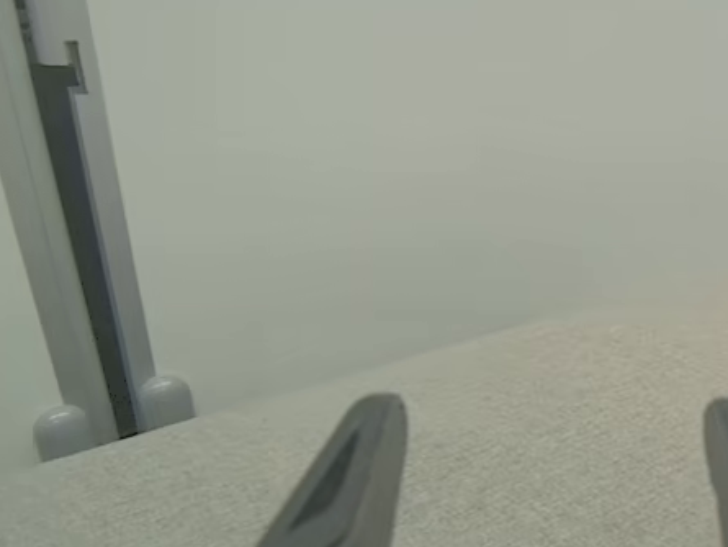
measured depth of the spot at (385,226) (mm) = 760
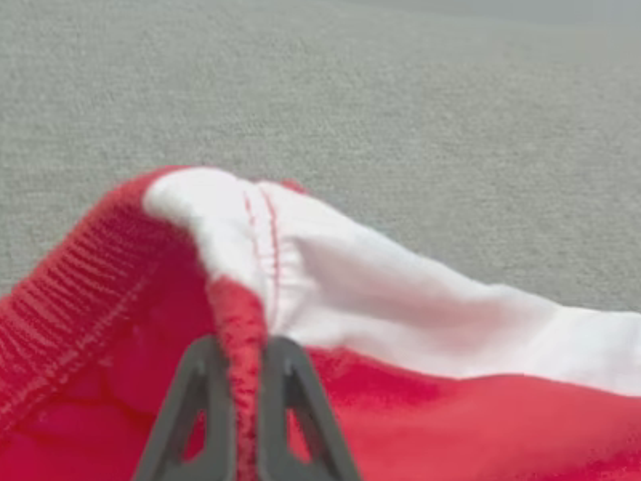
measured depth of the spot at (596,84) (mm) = 409
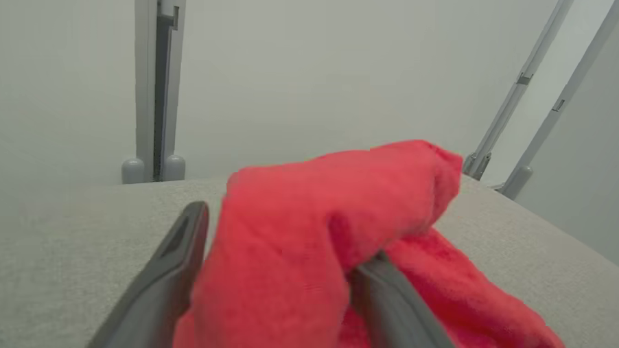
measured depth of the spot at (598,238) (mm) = 980
